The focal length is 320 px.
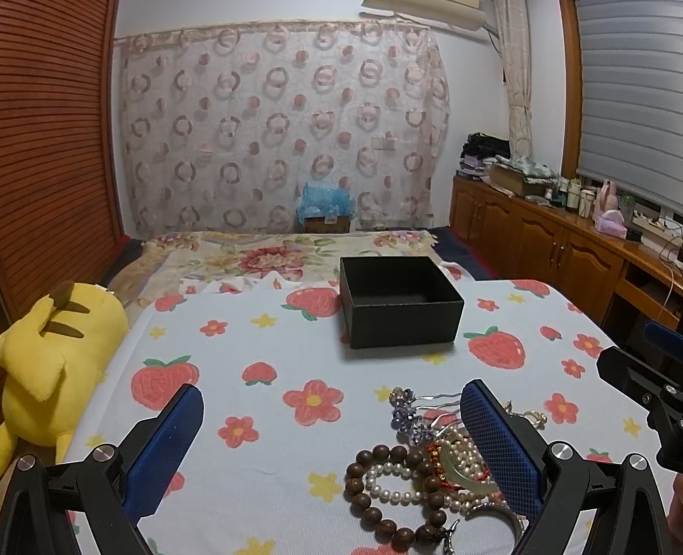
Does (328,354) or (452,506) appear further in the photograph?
(328,354)

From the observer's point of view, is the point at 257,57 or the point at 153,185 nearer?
the point at 257,57

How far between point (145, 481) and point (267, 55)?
2270mm

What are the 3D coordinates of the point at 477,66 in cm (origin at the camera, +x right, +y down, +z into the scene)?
(104.9, -163.2, 189.6)

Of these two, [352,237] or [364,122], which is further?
[364,122]

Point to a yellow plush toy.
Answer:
[47, 373]

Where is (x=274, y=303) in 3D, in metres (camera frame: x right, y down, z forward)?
(-0.093, 0.035, 0.433)

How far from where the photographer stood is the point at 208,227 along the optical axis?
2.106 metres

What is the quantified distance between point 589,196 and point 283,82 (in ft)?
6.492

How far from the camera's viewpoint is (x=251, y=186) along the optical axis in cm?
205.4

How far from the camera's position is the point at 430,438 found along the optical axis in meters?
0.226

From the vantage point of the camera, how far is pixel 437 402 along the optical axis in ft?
0.914

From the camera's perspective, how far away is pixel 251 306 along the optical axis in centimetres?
42.5

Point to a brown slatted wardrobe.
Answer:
(22, 150)

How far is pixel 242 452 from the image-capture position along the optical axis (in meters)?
0.224

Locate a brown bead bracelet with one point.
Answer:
(374, 505)

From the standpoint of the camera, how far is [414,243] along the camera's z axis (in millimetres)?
1486

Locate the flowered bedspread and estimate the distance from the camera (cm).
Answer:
(250, 409), 26.6 cm

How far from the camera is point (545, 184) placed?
155.2cm

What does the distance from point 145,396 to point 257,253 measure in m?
1.093

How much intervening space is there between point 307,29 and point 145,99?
1.180m
